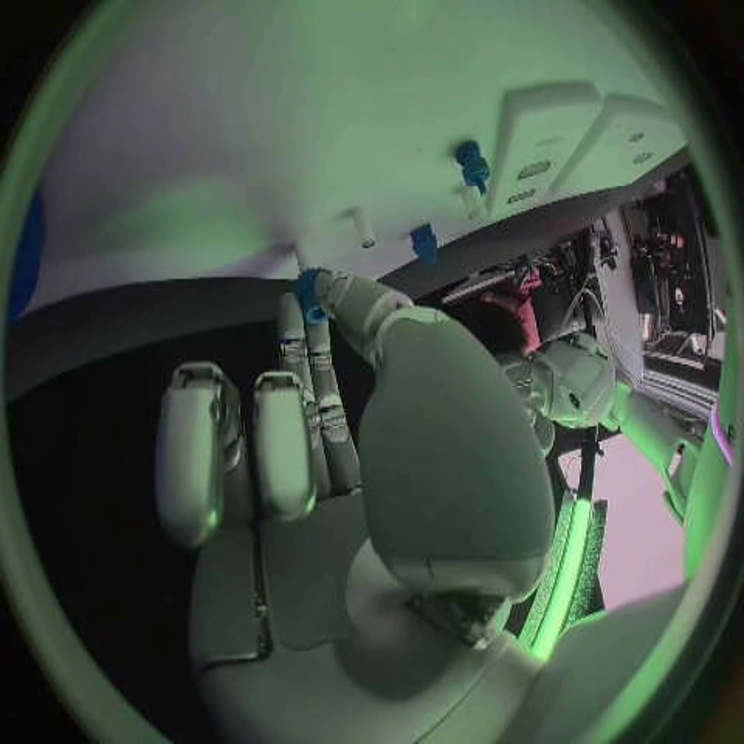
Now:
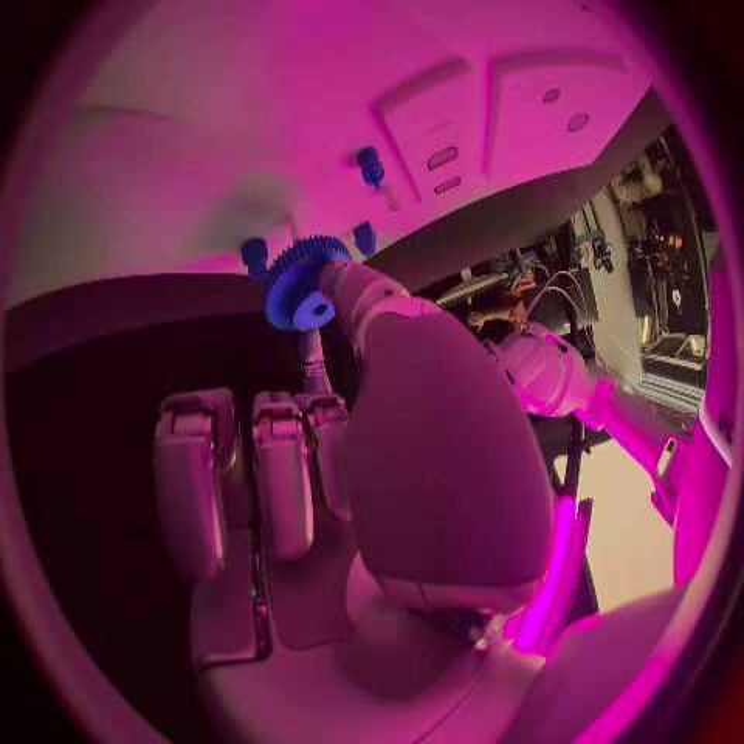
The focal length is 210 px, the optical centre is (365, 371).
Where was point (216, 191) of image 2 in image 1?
[275, 152]
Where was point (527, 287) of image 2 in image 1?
[533, 285]
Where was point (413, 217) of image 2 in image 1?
[470, 223]
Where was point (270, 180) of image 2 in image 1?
[357, 153]
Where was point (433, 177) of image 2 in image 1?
[514, 187]
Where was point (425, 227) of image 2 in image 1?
[475, 233]
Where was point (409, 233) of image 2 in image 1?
[459, 238]
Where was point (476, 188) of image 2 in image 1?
[538, 199]
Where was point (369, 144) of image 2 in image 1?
[480, 139]
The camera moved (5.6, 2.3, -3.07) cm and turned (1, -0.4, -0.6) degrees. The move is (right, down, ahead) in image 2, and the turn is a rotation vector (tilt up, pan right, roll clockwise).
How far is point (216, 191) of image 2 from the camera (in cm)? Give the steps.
In image 1: (275, 152)
Lens distortion: too large to triangulate
Estimated depth ≈ 8.6 cm
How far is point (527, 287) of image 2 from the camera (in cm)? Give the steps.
In image 1: (533, 285)
Lens distortion: too large to triangulate
Estimated depth ≈ 118.7 cm
